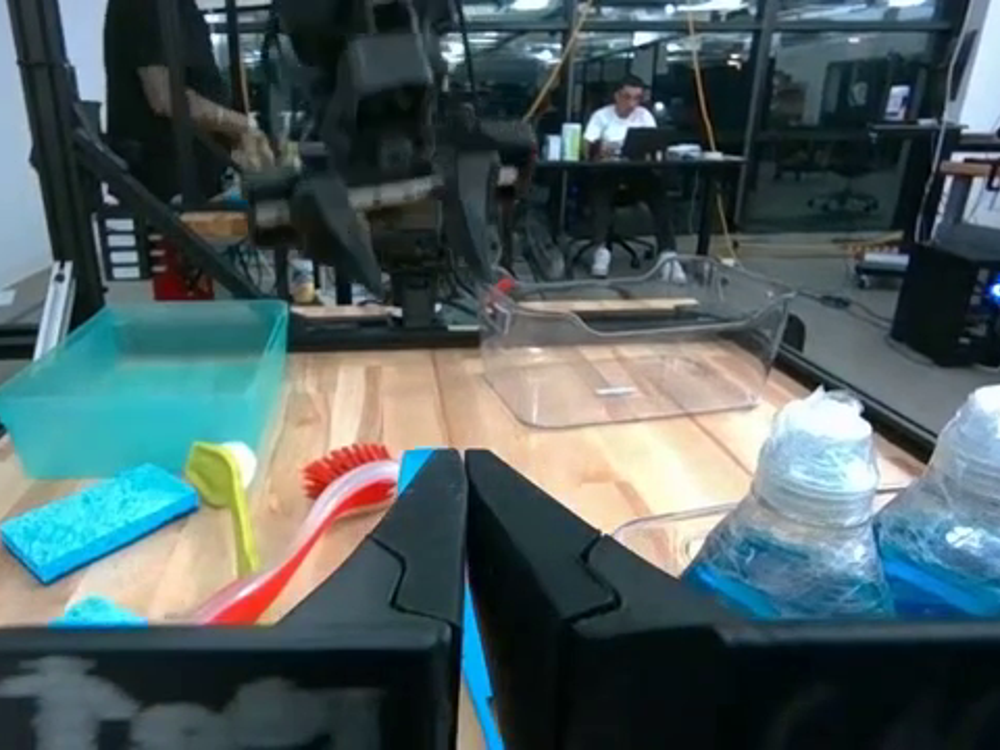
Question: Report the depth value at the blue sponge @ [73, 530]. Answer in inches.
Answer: The blue sponge @ [73, 530] sits 16.1 in from the camera.

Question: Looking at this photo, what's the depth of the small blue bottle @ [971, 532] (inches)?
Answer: The range from the camera to the small blue bottle @ [971, 532] is 7.7 in.

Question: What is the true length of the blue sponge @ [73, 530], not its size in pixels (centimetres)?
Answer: At its longest, the blue sponge @ [73, 530] measures roughly 10.5 cm.

